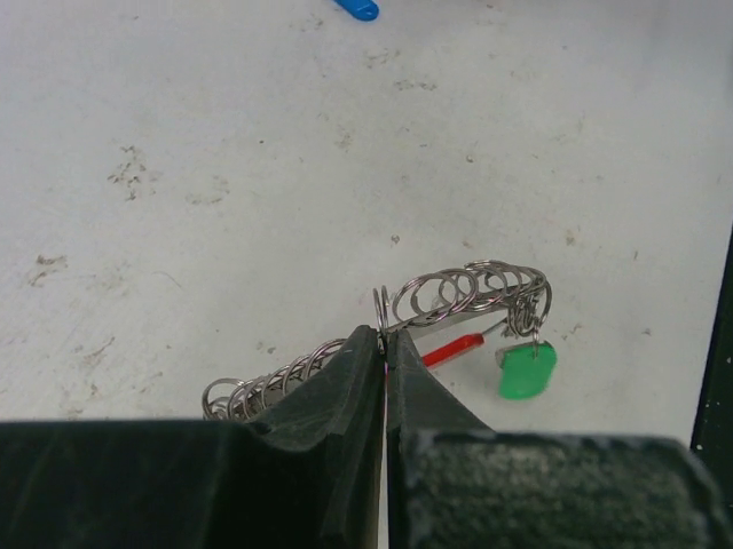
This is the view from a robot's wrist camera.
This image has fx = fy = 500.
(1) which is nearer, the spot at pixel (213,261) or the spot at pixel (412,128)
a: the spot at pixel (213,261)
b: the spot at pixel (412,128)
Solution: a
(2) Camera distance of the spot at pixel (470,213)?
a: 61 centimetres
b: 123 centimetres
c: 30 centimetres
Solution: c
(3) Estimate depth: the spot at pixel (684,86).
a: 60 centimetres
b: 36 centimetres
c: 99 centimetres
d: 22 centimetres
Solution: b
(4) Distance of the spot at pixel (670,88) from the lens?
a: 66 centimetres
b: 36 centimetres
Solution: b
(5) Where along the depth axis is the spot at pixel (323,127), counting from the camera?
a: 18 centimetres
b: 32 centimetres
c: 56 centimetres
Solution: b
(6) Camera distance of the spot at pixel (194,175)?
a: 30 centimetres
b: 18 centimetres
c: 7 centimetres
d: 11 centimetres
Solution: a
(7) Estimate how far the spot at pixel (323,127) lies from the spot at pixel (670,88) in the physical scene.
a: 11 centimetres
b: 17 centimetres
c: 26 centimetres
Solution: c
